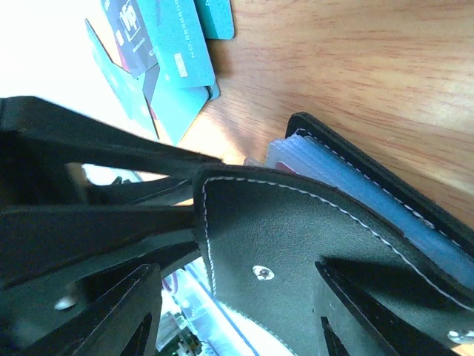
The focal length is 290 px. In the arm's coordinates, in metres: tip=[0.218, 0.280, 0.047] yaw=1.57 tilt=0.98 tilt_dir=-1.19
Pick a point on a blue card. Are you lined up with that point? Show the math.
Blue card: pixel (127, 89)
Spot straight below the gripper: (263, 261)
Offset right in the picture ~ -0.203 m
Offset up in the picture ~ -0.027 m, after correcting for the viewing angle (in raw pixels, the point is above the landing spot)
Picture right, in the arm's axes = (cos(yaw), sin(yaw)) = (cos(1.57), sin(1.57)) = (0.001, 1.000)
Picture up, in the arm's axes = (-sin(yaw), cos(yaw)) = (-1.000, 0.001)
Move = offset right * picture right + offset up * picture up = -0.203 * (0.001, 1.000) + (-0.027) * (-1.000, 0.001) = (0.027, -0.203) m
Target = tip + move = (0.218, 0.280) + (0.027, -0.203) = (0.245, 0.077) m
Length of the move = sqrt(0.027**2 + (-0.203)**2) = 0.205 m
Lined up (within 0.02 m)? 0.205 >= 0.02, so no
